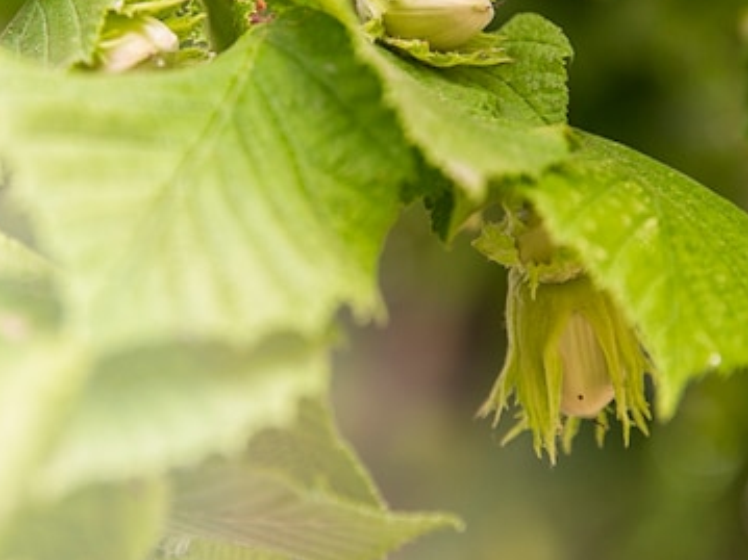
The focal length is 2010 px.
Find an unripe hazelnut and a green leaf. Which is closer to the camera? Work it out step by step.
Unripe hazelnut: at (438, 9), depth ≈ 32.2 cm
Green leaf: at (207, 186), depth ≈ 27.6 cm
Comparison: 27.6 < 32.2
Answer: green leaf
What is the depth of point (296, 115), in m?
0.295
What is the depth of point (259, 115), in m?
0.292
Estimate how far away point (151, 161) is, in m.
0.274
